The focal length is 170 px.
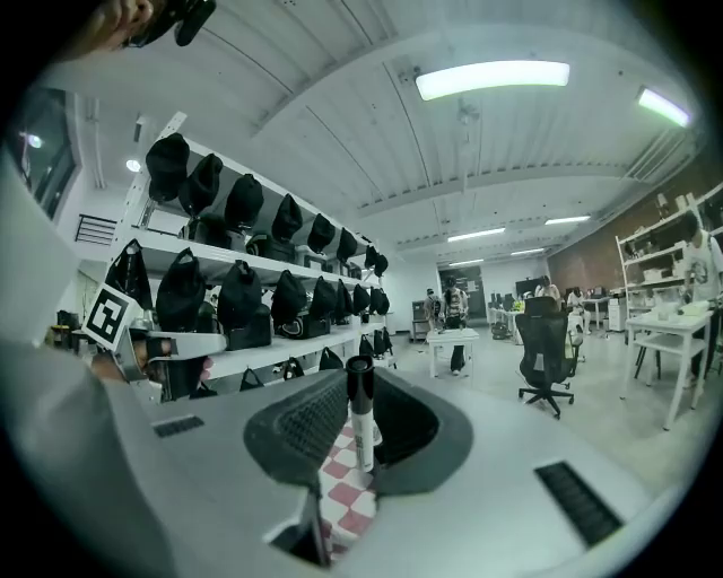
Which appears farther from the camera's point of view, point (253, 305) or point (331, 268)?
point (331, 268)

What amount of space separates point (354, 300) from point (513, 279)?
17.030 feet

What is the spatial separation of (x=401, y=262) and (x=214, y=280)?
15.846 ft

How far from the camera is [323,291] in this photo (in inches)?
36.23

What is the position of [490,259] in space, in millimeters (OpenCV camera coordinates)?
(3836, -780, 4248)

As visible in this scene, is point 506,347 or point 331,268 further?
point 506,347

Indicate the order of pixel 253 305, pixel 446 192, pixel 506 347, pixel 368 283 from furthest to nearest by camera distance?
pixel 506 347, pixel 446 192, pixel 368 283, pixel 253 305

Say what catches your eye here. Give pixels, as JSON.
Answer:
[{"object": "pen", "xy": [363, 427]}]

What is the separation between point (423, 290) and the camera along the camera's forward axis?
15.816 ft

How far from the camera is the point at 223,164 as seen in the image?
1.555 feet

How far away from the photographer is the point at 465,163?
168.7 centimetres

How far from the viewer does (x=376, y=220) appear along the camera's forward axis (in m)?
3.22

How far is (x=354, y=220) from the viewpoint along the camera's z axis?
279.6 cm

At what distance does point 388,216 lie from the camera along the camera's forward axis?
10.003 ft

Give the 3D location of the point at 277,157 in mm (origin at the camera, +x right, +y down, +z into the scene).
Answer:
(-920, -1425, 1512)

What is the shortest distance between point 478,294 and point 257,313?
215.65 inches

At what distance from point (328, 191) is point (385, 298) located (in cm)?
174.8

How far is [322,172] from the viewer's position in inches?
73.65
